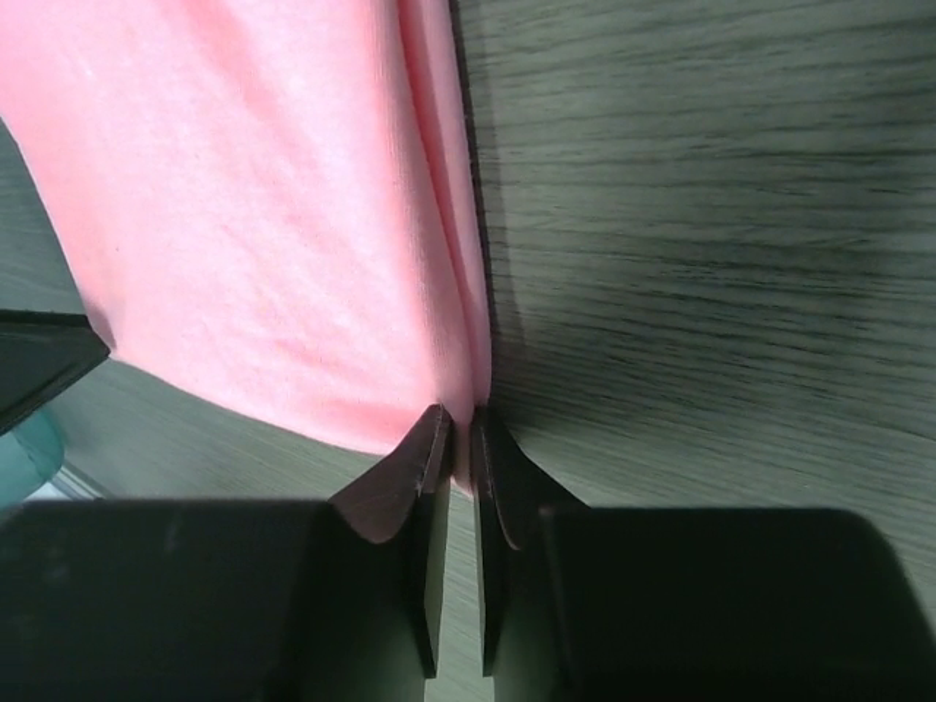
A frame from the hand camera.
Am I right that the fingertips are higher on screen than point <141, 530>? Yes.
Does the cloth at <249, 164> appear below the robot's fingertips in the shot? No.
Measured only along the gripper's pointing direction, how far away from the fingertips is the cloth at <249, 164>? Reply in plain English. In the pointing direction, the distance still to close between the jaws and the cloth at <249, 164> is 4.1 centimeters.
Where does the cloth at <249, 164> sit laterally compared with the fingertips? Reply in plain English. The TCP must translate sideways to align with the cloth at <249, 164>, by 5.1 centimeters left.
